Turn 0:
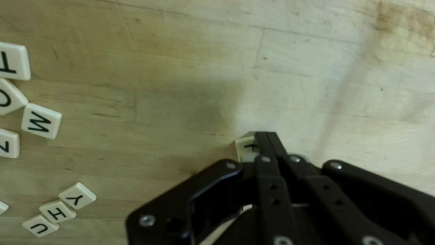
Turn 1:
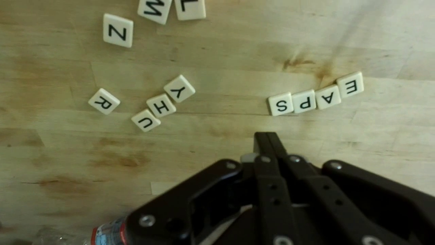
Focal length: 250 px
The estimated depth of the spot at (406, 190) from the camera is 10 cm.
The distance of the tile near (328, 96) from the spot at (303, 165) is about 11 cm.
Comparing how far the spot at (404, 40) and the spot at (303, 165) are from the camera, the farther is the spot at (404, 40).
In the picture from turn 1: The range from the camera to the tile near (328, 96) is 21 cm.
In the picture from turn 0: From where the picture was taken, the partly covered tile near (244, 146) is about 17 cm away.
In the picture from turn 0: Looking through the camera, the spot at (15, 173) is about 17 cm away.
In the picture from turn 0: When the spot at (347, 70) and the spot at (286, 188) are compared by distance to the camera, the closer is the spot at (286, 188).
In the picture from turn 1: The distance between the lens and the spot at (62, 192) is 28 cm.
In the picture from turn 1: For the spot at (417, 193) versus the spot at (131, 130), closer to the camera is the spot at (417, 193).
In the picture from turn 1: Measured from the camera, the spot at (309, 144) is 25 cm away.
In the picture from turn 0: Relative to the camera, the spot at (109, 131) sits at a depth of 16 cm.
